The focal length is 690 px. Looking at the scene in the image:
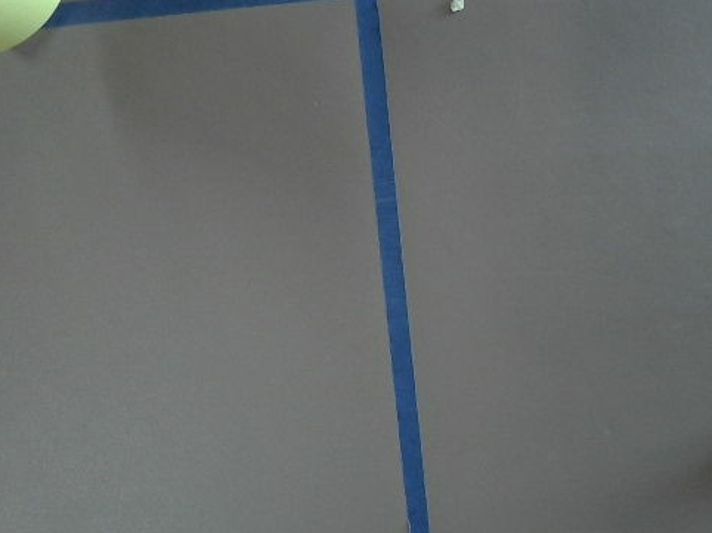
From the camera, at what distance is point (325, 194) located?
0.31 meters

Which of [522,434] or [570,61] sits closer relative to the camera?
[570,61]

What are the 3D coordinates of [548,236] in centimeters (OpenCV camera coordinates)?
(8.7, -1.3, 30.5)

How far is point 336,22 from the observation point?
0.961 ft

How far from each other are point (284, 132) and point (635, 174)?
15.7cm

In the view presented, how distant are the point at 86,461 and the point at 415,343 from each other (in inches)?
6.55

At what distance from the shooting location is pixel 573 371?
1.035 feet

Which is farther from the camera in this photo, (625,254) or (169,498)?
(169,498)

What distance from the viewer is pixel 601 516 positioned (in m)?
0.33

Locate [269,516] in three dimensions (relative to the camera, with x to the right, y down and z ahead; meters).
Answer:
(-0.041, 0.120, 0.336)

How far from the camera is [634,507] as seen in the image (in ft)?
1.07

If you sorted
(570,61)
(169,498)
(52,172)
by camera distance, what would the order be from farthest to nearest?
(169,498), (52,172), (570,61)

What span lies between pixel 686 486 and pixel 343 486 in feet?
0.54

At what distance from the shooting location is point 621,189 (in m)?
0.30

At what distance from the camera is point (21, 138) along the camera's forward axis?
1.015ft

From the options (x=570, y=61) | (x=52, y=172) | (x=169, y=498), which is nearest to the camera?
(x=570, y=61)

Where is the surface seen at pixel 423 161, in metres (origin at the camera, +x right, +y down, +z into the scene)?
(0.030, -0.046, 0.302)

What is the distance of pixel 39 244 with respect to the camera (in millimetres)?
318

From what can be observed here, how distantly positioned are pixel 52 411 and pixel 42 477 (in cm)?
3.4

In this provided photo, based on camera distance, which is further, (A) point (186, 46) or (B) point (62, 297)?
(B) point (62, 297)

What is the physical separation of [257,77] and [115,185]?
8.0 cm

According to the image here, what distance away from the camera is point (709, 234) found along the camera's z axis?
0.986ft

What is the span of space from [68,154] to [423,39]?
16.4 centimetres
